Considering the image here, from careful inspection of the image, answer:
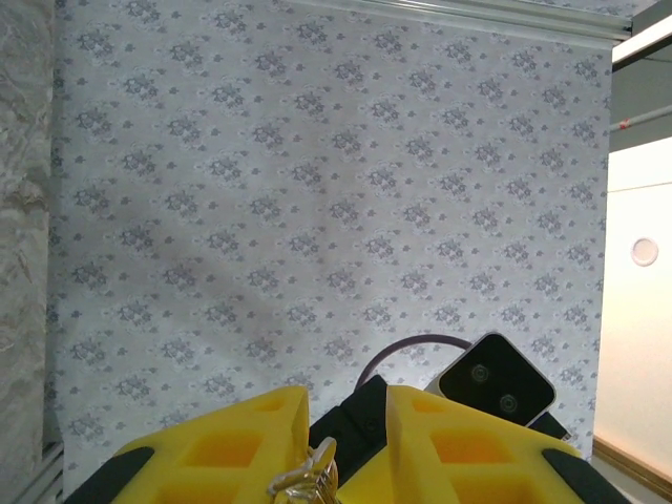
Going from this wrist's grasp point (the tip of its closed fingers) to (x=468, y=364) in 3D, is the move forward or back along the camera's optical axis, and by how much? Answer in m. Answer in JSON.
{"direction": "forward", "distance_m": 0.105}

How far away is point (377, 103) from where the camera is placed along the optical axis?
0.70m

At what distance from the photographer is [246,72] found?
660mm

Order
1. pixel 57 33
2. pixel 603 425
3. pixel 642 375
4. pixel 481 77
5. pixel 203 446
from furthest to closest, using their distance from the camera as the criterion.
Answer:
1. pixel 603 425
2. pixel 642 375
3. pixel 481 77
4. pixel 57 33
5. pixel 203 446

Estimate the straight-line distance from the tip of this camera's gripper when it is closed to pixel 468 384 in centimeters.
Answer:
12.4

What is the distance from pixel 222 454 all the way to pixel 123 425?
690 mm

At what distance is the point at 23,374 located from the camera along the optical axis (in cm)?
50.5

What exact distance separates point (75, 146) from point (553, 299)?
0.86 m

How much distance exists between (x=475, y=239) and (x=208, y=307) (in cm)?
47.6

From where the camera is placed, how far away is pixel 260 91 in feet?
2.18

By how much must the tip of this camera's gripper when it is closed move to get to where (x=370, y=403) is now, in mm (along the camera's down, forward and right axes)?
(37, 103, 13)

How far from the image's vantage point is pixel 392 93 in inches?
27.86

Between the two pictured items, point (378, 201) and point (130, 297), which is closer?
point (130, 297)

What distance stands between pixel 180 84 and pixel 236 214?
0.723 ft

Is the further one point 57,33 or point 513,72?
point 513,72

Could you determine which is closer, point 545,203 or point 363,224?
point 363,224

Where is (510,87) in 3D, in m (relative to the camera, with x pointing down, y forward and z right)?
(-0.303, 0.750, 0.311)

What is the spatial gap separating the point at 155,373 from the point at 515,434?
0.68m

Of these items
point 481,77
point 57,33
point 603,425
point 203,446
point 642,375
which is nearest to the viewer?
point 203,446

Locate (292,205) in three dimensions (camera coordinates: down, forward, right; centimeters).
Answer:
(-7.8, 68.1, -8.0)

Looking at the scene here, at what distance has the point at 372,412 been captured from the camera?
0.19 metres

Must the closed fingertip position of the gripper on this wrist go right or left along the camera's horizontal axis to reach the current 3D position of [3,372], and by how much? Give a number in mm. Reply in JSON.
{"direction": "left", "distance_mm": 385}

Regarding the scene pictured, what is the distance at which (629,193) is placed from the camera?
214.8cm

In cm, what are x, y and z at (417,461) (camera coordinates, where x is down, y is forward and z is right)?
(3.1, 6.0, 1.1)

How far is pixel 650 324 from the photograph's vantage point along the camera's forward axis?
1973mm

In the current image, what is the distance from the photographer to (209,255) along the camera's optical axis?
657 mm

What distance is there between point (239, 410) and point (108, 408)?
68.5 centimetres
